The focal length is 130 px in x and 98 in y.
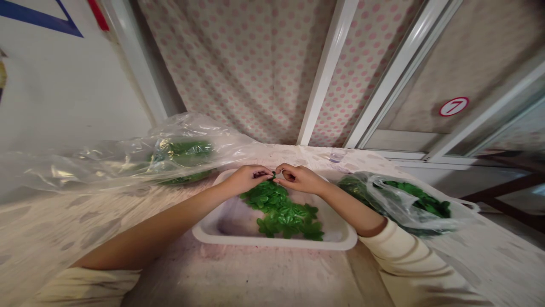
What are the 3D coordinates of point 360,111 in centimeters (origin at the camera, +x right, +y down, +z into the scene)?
(50.9, -30.3, 72.4)

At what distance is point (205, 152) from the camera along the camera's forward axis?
12.92 inches

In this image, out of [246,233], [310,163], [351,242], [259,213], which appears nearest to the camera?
[351,242]

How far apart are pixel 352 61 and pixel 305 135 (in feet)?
1.497

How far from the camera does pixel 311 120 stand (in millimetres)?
666

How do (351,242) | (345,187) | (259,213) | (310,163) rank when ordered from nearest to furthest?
1. (351,242)
2. (259,213)
3. (345,187)
4. (310,163)

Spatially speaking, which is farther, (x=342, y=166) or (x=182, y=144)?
(x=342, y=166)

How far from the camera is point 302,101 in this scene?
27.61 inches

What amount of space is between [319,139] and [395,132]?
1.278 m

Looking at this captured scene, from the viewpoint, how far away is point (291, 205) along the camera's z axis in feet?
1.066

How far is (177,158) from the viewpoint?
0.984 feet

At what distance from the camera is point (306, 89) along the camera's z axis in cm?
66.9

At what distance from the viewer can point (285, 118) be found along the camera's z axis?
2.503 feet

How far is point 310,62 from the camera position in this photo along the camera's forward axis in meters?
0.594

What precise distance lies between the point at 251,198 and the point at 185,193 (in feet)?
0.623

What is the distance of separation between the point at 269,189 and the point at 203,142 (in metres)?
0.229

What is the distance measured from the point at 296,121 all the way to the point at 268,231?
2.272 feet

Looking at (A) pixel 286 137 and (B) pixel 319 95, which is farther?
(A) pixel 286 137

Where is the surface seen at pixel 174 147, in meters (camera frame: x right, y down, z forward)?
(-0.217, -0.019, 0.311)

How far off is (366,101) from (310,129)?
342 millimetres

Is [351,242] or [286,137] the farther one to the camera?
[286,137]

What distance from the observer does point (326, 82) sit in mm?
556

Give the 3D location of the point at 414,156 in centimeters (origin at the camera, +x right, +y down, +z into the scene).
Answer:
(95.2, 2.7, 86.3)
